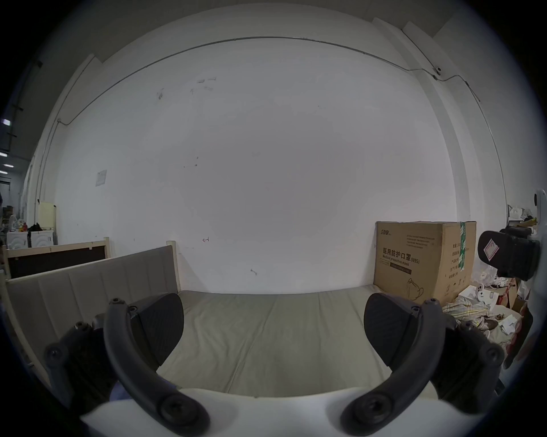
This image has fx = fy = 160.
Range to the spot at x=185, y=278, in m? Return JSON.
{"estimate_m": 1.065}

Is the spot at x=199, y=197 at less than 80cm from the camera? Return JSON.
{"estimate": false}

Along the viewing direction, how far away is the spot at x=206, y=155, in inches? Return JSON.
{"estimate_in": 42.2}

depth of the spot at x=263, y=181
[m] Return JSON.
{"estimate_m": 1.074}

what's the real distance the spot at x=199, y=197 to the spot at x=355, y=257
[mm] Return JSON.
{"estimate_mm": 1218}

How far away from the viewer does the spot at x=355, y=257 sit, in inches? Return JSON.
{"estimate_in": 42.4}

